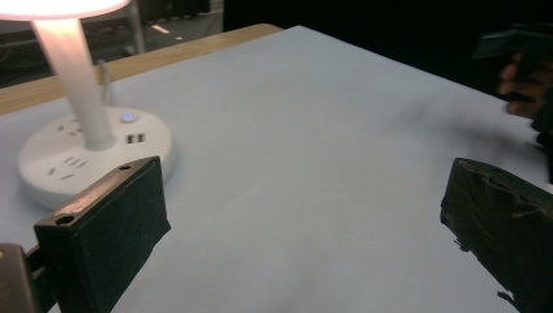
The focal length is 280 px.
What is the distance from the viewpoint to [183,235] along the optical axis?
0.220 m

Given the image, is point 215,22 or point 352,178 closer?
point 352,178

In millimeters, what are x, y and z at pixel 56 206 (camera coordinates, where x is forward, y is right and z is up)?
(205, -161, -37)

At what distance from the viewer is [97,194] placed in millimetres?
65

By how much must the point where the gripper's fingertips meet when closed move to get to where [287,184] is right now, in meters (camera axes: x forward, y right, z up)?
(0.162, 0.001, -0.019)

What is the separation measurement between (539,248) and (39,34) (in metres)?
0.248

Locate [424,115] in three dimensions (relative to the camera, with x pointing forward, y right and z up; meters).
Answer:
(0.415, 0.217, 0.061)

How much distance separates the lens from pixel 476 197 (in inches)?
2.96

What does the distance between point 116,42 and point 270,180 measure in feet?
6.163

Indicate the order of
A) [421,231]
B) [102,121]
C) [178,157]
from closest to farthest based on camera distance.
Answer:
[102,121] < [421,231] < [178,157]

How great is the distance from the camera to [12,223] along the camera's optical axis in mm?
208

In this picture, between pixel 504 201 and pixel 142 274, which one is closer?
pixel 504 201

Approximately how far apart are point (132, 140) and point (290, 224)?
6.18 inches

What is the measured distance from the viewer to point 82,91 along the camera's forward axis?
0.653 ft

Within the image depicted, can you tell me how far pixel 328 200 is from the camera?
267 mm

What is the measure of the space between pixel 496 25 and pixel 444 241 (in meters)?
0.601

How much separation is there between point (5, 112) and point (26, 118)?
5.7 centimetres

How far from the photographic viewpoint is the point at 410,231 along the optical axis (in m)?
0.253

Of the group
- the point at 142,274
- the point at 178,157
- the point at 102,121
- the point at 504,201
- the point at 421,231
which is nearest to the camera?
the point at 504,201

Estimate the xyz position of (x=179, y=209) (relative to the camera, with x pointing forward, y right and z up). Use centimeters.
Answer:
(23.7, -8.2, -4.4)

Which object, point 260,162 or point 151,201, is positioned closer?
point 151,201

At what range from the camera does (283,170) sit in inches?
11.40

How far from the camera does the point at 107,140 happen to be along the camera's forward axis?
0.764 feet

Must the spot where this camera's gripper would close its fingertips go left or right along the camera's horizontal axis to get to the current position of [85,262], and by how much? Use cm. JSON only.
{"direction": "left", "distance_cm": 4.9}

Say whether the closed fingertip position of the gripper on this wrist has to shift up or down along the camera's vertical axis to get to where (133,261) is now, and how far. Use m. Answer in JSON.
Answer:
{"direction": "down", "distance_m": 0.020}

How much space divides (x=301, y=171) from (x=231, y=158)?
7.4 centimetres

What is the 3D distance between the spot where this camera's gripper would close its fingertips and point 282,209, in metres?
0.144
